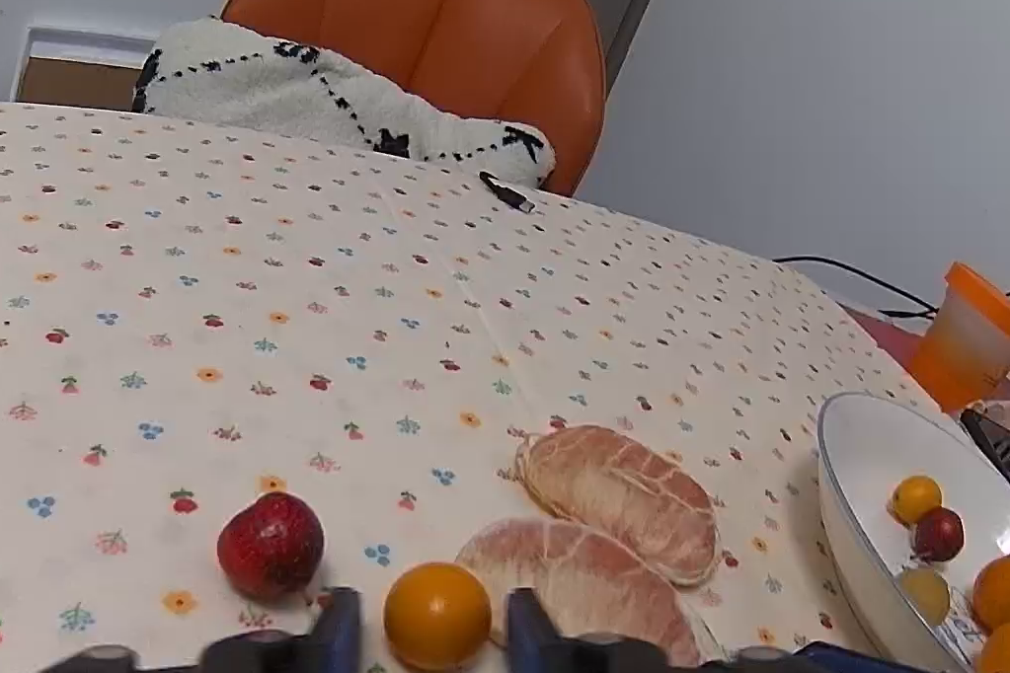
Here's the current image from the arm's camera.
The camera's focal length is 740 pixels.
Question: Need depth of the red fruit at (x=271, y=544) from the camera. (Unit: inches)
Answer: 6.3 inches or so.

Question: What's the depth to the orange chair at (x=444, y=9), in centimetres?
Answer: Roughly 82.1 centimetres from the viewpoint.

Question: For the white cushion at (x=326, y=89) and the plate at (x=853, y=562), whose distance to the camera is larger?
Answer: the white cushion

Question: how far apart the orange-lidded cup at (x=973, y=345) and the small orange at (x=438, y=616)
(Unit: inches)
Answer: About 20.6 inches apart.

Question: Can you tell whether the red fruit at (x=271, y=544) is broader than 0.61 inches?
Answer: Yes

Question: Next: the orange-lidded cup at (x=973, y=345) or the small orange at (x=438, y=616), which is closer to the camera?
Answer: Going with the small orange.

